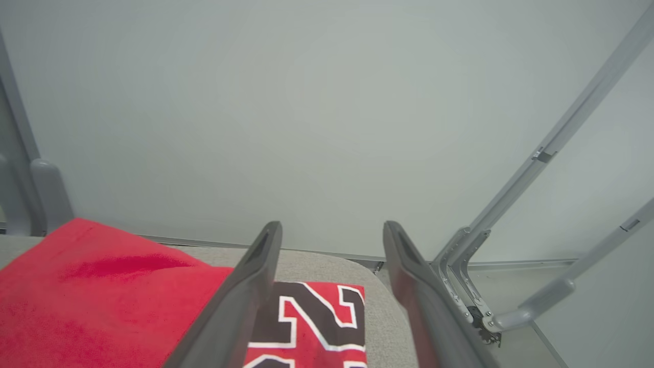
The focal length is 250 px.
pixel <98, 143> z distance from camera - 41.5 cm
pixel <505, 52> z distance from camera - 41.8 cm
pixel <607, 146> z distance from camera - 57.4 cm
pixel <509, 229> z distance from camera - 71.8 cm
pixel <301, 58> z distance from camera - 38.5 cm
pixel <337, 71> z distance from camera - 40.4 cm
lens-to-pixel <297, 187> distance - 53.1 cm
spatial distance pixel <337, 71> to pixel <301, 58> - 6.0 cm
